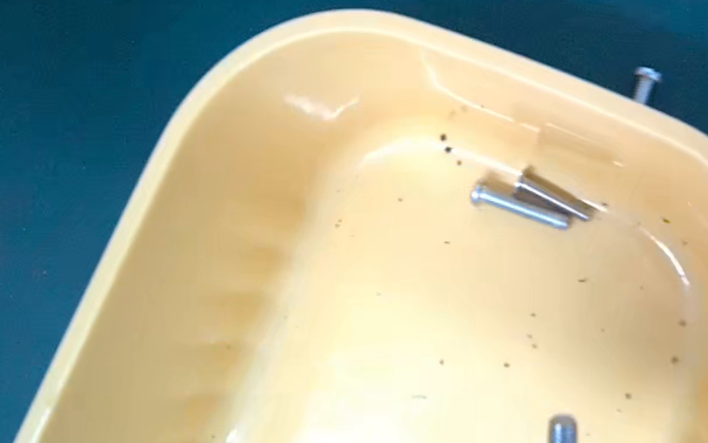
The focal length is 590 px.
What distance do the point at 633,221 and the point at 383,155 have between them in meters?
0.091

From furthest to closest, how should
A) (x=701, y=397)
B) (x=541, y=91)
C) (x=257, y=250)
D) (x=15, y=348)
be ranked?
(x=15, y=348) → (x=257, y=250) → (x=701, y=397) → (x=541, y=91)

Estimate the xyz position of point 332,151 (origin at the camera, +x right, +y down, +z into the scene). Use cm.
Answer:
(-0.5, -2.3, 20.9)

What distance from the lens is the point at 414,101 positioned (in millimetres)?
195

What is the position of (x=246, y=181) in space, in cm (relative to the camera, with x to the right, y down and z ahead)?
(-2.8, -1.1, 18.7)

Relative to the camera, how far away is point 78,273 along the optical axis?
25.6 centimetres

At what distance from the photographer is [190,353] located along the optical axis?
20.3 centimetres

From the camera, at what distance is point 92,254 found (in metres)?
0.255

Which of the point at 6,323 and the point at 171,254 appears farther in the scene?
the point at 6,323

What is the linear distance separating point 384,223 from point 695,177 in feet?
0.364

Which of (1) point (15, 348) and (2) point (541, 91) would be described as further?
(1) point (15, 348)

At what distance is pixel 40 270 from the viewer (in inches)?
10.33

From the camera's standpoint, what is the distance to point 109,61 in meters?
0.265

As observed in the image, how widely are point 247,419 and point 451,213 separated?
0.093 m

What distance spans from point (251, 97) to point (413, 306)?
81 mm

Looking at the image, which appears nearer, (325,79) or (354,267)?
(325,79)

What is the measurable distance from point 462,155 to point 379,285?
5.0 cm

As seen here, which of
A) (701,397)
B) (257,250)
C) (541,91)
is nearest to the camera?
(541,91)

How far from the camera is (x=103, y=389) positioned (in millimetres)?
182

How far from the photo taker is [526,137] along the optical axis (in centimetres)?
19.0

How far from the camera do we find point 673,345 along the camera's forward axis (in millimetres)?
170

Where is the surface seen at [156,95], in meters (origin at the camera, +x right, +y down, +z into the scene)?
(-0.069, -0.046, 0.255)

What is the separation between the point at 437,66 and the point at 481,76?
0.014 meters
